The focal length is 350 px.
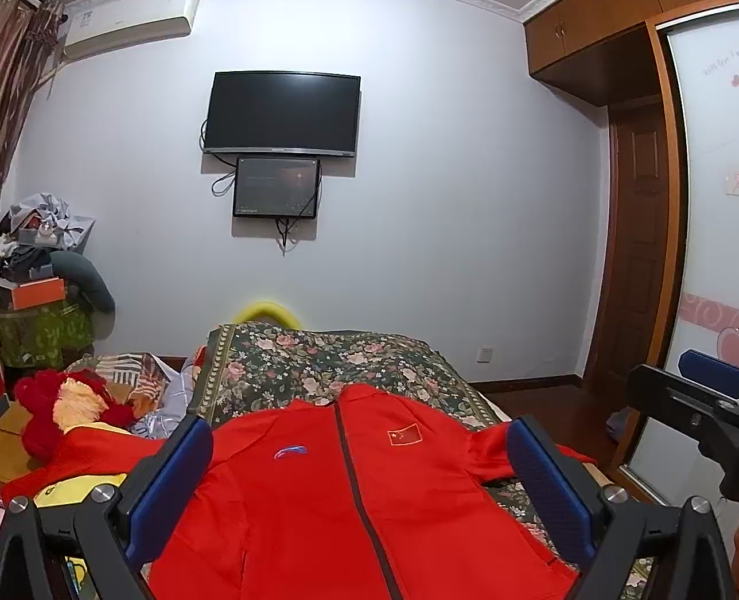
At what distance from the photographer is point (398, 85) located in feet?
5.192

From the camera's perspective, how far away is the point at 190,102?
138.2cm

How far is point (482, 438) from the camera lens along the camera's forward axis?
0.609 m

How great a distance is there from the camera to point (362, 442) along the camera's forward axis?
0.572 m

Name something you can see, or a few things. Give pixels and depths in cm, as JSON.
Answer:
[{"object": "bed", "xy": [302, 351], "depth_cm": 95.1}]

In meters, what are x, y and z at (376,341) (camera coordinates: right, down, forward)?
(0.022, 0.127, 1.071)

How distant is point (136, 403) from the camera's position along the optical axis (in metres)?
0.868

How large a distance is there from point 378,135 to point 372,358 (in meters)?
1.186

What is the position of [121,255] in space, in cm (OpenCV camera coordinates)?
(-125.9, -24.6, 145.9)

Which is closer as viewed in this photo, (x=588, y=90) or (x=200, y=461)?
(x=200, y=461)

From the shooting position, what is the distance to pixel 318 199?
163.5 centimetres

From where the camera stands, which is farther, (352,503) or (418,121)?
(418,121)

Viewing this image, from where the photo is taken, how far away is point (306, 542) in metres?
0.348

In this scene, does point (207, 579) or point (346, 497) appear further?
point (346, 497)

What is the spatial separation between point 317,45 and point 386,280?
1307mm

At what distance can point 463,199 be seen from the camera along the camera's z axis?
1788 mm

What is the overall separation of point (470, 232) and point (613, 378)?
53.11 inches

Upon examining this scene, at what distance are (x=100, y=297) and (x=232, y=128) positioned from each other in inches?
41.32
